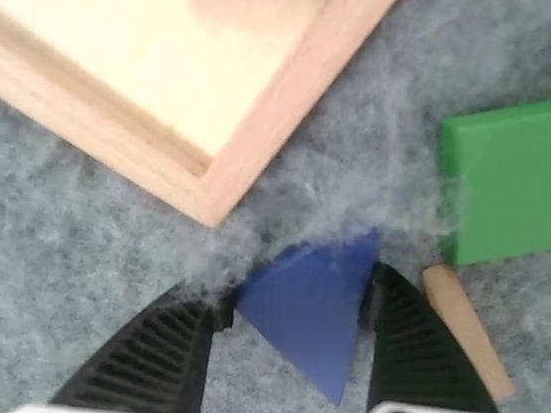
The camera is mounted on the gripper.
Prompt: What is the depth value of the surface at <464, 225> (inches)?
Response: 4.1 inches.

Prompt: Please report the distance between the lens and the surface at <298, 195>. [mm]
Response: 111 millimetres.

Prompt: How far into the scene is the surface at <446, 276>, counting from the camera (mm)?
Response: 117 millimetres.

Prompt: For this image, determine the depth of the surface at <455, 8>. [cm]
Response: 9.4 centimetres.

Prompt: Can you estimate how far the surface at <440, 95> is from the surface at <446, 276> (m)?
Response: 0.047 metres.

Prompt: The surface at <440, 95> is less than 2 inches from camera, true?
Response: No.

